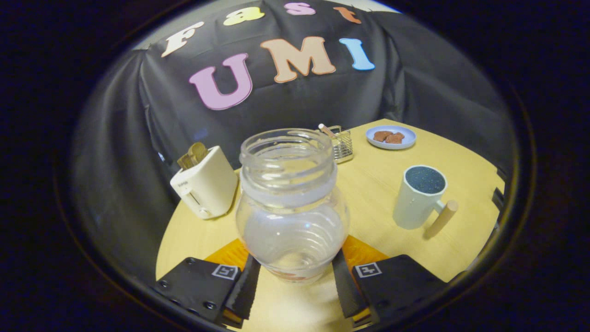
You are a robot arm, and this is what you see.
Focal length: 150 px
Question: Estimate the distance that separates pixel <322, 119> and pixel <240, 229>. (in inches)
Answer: About 28.5 in.

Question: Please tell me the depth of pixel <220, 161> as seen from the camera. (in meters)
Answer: About 0.397 m.

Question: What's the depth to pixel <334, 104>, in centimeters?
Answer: About 68.3 cm.

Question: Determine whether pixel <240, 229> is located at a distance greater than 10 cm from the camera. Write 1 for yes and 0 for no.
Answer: 0

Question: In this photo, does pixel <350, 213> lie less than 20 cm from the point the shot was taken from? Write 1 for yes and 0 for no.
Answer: 0

